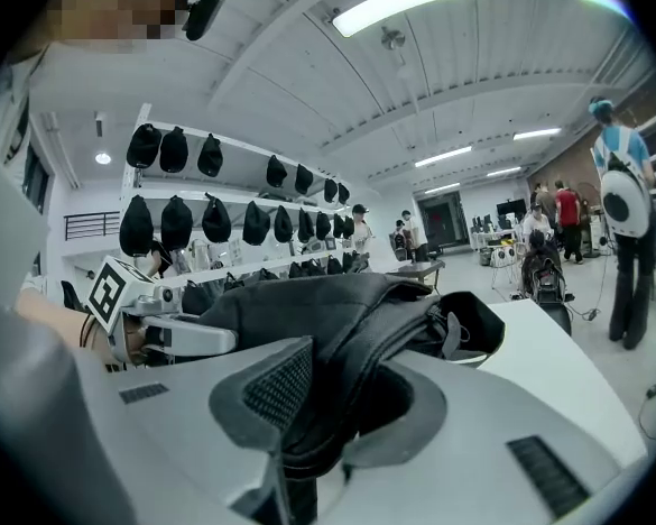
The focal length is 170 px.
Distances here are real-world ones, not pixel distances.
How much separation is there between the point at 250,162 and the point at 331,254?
106.9 centimetres

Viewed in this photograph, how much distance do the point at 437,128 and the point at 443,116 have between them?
35.2cm

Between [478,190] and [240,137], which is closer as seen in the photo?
[240,137]

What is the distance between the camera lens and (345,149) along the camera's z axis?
2807 millimetres

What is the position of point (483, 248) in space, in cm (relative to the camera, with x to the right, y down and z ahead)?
(383.5, -31.0, 325.3)

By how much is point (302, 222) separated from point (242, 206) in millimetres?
475

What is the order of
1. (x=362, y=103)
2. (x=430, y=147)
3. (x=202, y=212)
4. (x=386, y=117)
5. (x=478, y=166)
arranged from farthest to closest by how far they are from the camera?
(x=478, y=166), (x=430, y=147), (x=386, y=117), (x=362, y=103), (x=202, y=212)

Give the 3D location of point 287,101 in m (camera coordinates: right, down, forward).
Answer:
(-0.503, -1.944, 1.533)

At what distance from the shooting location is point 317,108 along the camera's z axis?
173.2 centimetres

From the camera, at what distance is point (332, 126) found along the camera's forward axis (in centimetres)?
212.6

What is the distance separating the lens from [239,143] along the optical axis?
0.923 m

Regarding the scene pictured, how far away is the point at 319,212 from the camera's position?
1.507 m

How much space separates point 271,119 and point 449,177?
15.955 ft

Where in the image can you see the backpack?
(344, 302)

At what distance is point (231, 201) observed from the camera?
866 millimetres

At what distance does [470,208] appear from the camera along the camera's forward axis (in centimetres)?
395.1

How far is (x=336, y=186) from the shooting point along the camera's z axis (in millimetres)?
1707

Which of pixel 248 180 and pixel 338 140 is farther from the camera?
pixel 338 140
